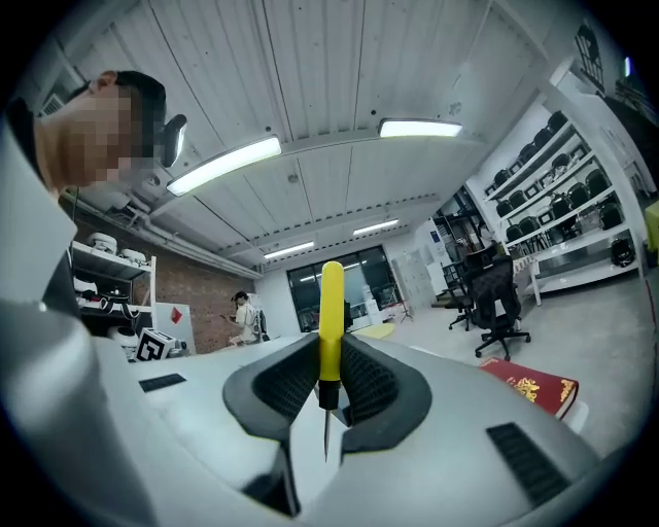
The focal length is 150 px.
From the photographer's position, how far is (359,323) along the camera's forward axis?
14.334 feet

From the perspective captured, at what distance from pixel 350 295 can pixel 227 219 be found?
3.71 metres

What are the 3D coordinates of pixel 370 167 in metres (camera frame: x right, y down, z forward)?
(0.653, -1.483, 2.272)

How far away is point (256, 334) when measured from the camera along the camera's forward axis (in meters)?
2.43

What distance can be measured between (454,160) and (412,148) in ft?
4.13

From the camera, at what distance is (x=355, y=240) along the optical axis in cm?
485.6

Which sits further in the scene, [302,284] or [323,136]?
[302,284]

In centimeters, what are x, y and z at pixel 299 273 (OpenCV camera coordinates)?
(-93.0, 43.4, 468.2)

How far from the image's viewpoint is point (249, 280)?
4945 mm

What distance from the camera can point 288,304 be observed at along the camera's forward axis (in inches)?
179.40

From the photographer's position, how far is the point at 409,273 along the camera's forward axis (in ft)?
15.06

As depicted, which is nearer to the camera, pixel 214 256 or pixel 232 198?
pixel 232 198

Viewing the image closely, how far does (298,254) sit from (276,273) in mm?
904

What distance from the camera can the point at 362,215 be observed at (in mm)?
3496

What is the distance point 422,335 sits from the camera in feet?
8.54

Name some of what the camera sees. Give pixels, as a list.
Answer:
- yellow-handled screwdriver [331, 319]
- red booklet [535, 388]

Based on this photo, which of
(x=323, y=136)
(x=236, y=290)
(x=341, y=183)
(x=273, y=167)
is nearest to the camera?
(x=323, y=136)

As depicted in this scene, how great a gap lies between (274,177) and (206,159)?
920 millimetres
